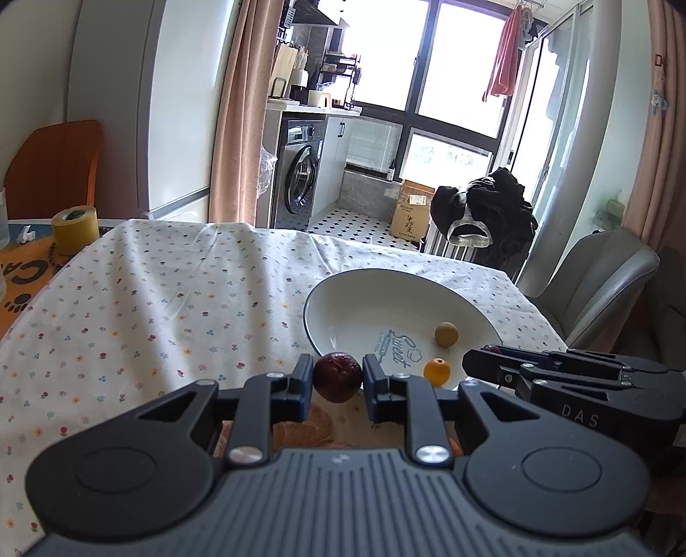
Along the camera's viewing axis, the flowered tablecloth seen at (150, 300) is twenty-nine centimetres out.
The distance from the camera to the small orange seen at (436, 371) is twenty-seven centimetres.
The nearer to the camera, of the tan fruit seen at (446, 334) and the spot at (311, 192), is the tan fruit seen at (446, 334).
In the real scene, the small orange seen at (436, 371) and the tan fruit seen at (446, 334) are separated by six centimetres, point to point.
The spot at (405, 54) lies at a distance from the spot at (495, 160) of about one hundred twenty-three centimetres.
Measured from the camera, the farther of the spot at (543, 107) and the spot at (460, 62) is the spot at (460, 62).
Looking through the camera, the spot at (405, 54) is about two hundred twenty-one centimetres away.
